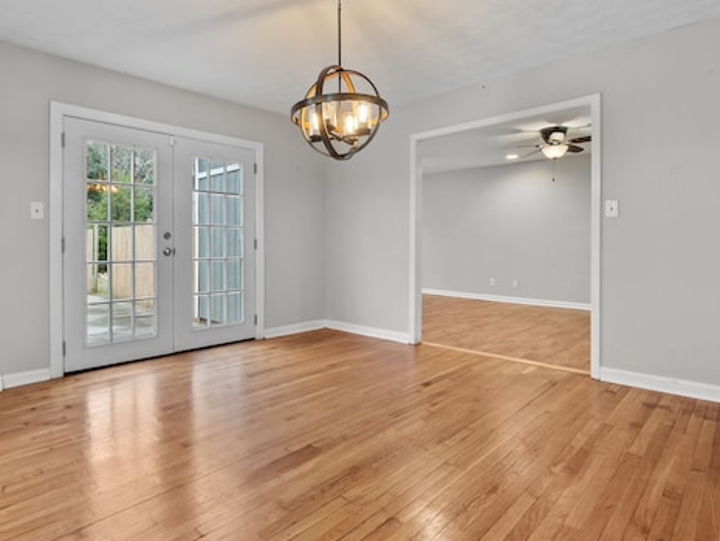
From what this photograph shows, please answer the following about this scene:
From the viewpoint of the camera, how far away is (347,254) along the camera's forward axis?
5.33 meters

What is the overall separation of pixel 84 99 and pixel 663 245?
178 inches

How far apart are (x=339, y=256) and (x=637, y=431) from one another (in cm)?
342

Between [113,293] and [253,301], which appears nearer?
[113,293]

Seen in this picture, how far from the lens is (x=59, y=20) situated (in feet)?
9.01

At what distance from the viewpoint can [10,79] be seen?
3019 millimetres

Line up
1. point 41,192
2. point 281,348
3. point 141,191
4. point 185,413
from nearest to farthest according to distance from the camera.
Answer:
point 185,413, point 41,192, point 141,191, point 281,348

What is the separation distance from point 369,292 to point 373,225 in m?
0.75

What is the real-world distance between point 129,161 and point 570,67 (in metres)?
3.72

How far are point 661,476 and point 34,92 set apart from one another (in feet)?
14.8

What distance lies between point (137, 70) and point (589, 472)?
4159mm

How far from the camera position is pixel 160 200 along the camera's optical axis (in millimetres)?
3911

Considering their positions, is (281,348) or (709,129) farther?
(281,348)

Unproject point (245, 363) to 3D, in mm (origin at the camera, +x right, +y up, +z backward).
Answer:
(-1011, -813, -3861)

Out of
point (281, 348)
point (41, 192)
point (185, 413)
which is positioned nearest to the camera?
point (185, 413)

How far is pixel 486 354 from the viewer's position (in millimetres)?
4421

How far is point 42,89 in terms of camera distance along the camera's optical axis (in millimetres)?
3188

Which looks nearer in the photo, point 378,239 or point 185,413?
point 185,413

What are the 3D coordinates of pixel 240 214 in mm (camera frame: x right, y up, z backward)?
(-1266, 587, -4636)

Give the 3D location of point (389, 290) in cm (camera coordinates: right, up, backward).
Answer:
(30, -22, -498)

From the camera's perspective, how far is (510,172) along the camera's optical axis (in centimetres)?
823

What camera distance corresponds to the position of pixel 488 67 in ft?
12.7

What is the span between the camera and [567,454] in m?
2.34
